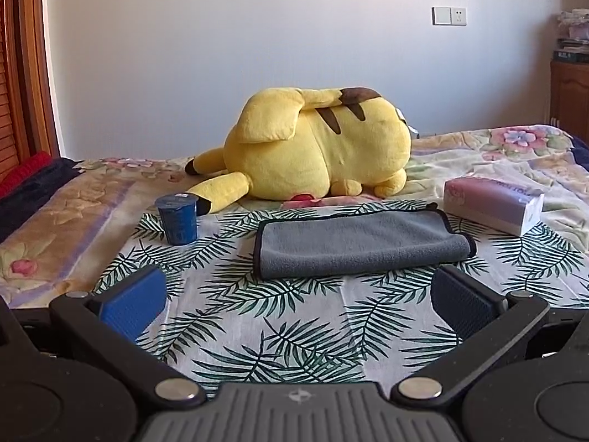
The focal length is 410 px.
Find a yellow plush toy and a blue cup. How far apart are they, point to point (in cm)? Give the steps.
Yellow plush toy: at (317, 143), depth ≈ 80.8 cm
Blue cup: at (176, 210), depth ≈ 58.1 cm
Offset in the image plane ≈ 24.2 cm
Depth offset = 80.8 − 58.1 = 22.7 cm
Total distance = √(offset in the image plane² + depth offset²) = √(24.2² + 22.7²) = 33.2 cm
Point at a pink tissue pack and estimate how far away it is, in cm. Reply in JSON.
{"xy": [492, 203], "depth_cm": 58.7}
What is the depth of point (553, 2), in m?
1.660
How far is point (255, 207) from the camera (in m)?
0.768
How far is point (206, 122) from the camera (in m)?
1.829
